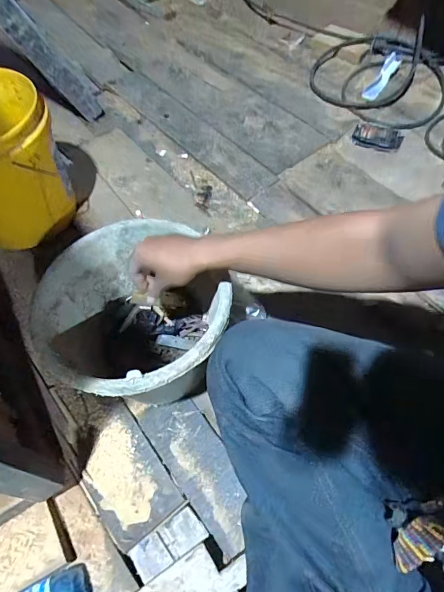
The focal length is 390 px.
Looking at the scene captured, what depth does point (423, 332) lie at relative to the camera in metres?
0.725

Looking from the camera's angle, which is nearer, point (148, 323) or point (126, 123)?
point (148, 323)

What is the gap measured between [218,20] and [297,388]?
136.6 centimetres

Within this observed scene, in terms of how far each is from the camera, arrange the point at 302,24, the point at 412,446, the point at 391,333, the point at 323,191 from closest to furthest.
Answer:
the point at 412,446 < the point at 391,333 < the point at 323,191 < the point at 302,24

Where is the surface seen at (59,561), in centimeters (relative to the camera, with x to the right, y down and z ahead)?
(-21.7, 35.5, 52.0)

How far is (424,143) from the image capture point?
932mm

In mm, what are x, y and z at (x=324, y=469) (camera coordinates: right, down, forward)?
(116, 196, 439)

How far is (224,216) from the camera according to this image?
0.893 m

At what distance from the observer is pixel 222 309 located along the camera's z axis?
52.4 cm

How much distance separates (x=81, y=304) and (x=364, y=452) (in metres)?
0.473

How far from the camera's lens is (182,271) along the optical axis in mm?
496

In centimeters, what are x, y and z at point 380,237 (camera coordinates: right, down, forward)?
(15.4, -5.7, 37.6)

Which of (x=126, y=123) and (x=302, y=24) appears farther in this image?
(x=302, y=24)

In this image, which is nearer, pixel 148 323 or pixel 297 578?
pixel 297 578

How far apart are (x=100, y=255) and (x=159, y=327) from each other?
15.6 centimetres

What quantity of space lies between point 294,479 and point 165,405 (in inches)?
11.23

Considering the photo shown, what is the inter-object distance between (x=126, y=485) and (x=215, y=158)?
0.756 meters

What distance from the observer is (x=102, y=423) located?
2.120 ft

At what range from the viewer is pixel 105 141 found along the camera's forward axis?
3.404 feet

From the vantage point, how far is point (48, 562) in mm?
517

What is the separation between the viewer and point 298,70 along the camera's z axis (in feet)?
3.722

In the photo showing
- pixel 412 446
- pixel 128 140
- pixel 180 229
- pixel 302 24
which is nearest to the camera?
pixel 412 446

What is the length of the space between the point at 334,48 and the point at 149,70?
560 mm
